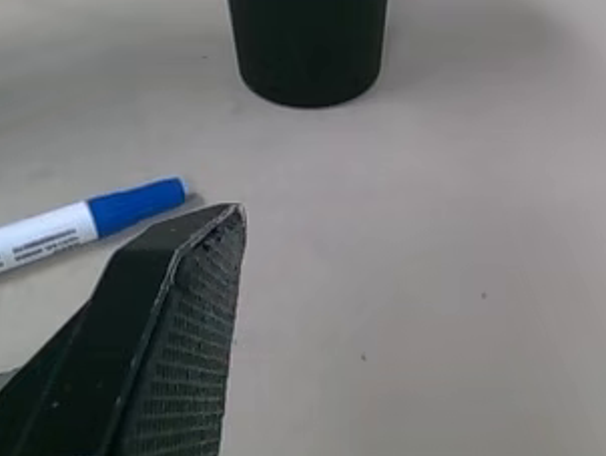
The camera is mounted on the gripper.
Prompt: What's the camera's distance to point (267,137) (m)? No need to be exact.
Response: 0.29

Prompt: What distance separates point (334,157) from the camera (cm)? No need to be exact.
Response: 29

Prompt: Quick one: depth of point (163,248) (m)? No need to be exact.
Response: 0.08

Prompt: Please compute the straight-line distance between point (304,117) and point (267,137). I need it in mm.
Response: 18

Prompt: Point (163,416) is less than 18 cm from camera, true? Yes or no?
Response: Yes.

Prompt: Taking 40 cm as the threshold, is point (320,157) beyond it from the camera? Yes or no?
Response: No.

